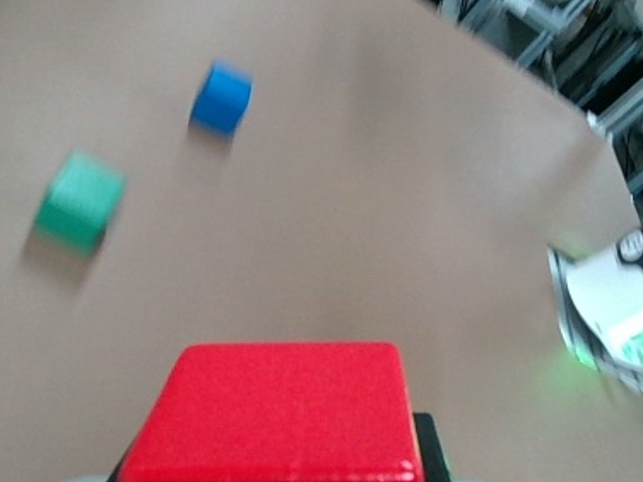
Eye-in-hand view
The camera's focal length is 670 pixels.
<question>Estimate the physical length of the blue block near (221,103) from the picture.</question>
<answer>Approximately 7 cm.</answer>
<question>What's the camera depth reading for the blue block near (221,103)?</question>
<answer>Approximately 72 cm.</answer>
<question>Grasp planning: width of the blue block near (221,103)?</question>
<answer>Approximately 5 cm.</answer>
